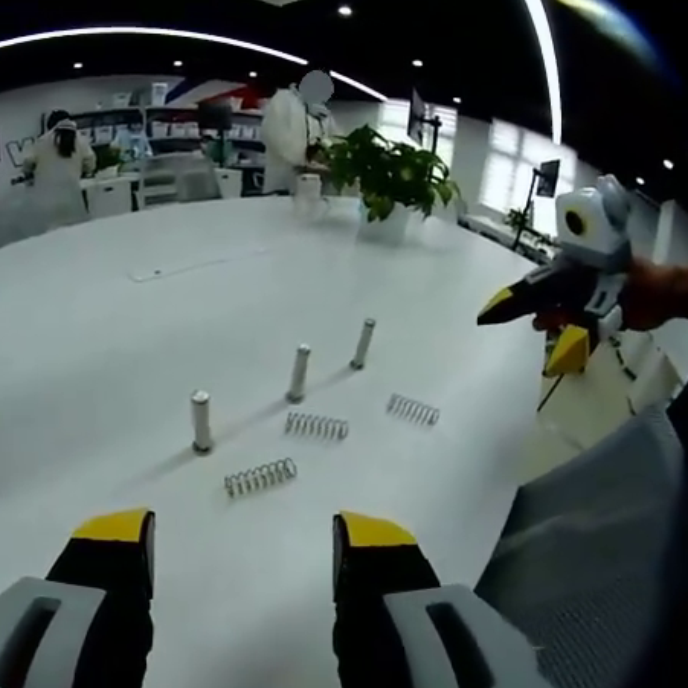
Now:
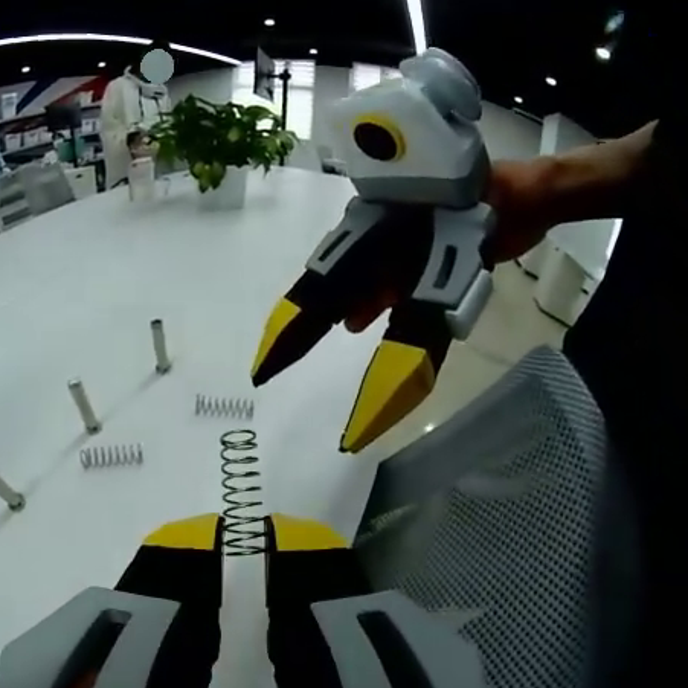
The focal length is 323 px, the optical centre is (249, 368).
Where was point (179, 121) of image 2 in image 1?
[353, 147]
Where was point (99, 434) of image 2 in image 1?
[299, 406]
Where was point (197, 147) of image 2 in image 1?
[372, 177]
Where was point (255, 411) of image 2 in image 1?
[435, 422]
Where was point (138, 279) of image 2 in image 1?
[319, 284]
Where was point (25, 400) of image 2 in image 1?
[214, 357]
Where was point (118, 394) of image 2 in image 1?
[315, 376]
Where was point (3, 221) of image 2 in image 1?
[146, 201]
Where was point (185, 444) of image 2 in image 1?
[379, 433]
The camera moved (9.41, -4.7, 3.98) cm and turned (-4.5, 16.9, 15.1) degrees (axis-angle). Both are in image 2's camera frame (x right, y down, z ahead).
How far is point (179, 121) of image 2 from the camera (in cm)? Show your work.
Match in image 1: (353, 147)
Lens distortion: too large to triangulate
Estimated depth ~ 62.4 cm
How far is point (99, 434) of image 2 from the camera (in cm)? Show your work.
Match in image 1: (299, 406)
Lens distortion: too large to triangulate
Estimated depth ~ 25.7 cm
